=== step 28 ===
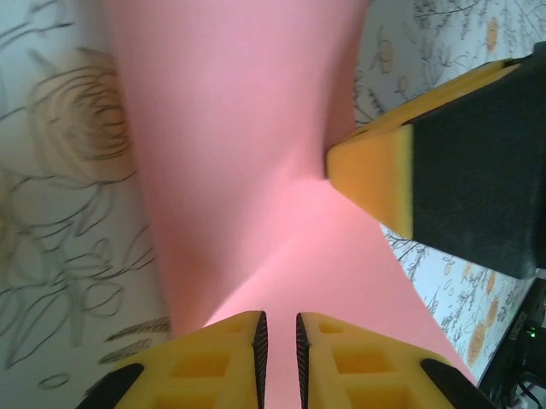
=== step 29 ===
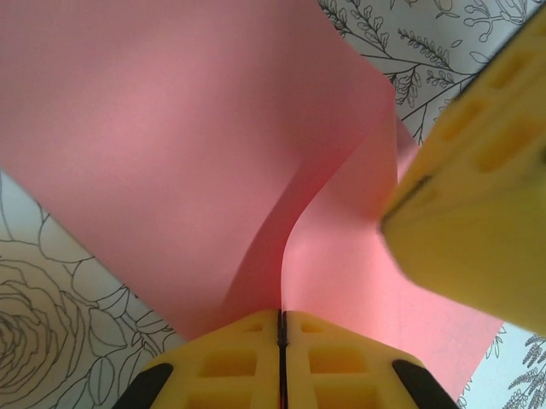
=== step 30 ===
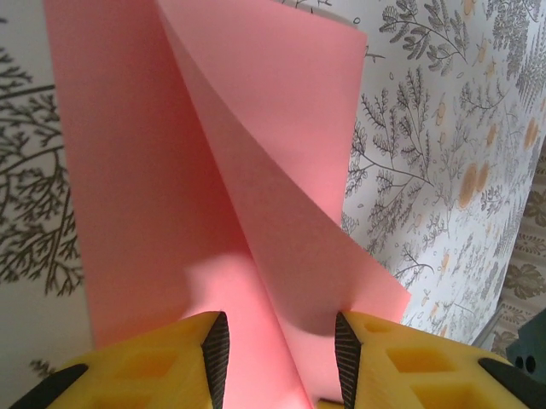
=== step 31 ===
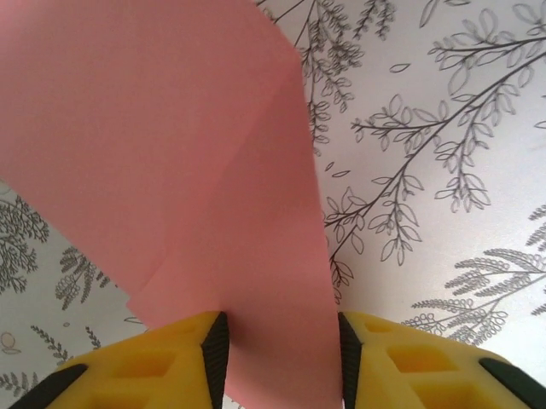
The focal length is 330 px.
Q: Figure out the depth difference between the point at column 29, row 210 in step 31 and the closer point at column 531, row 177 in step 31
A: ~41 mm
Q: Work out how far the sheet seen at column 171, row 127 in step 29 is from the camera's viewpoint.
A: ~88 mm
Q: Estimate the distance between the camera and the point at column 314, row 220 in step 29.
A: ~100 mm
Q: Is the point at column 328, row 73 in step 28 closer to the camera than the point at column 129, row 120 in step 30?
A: Nope
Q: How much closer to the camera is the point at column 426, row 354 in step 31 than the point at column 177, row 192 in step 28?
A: 21 mm
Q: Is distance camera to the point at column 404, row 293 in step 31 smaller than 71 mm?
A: Nope
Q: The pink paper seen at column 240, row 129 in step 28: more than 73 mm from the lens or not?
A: Yep
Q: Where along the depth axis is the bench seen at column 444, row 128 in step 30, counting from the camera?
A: ~209 mm
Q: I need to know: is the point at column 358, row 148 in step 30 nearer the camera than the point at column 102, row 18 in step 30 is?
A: Nope
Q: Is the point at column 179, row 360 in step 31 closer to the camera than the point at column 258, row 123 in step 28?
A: Yep
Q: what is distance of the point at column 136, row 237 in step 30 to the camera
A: ~83 mm
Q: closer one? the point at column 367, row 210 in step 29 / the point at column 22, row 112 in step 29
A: The point at column 22, row 112 in step 29
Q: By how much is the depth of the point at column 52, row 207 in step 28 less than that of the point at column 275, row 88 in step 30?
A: 30 mm
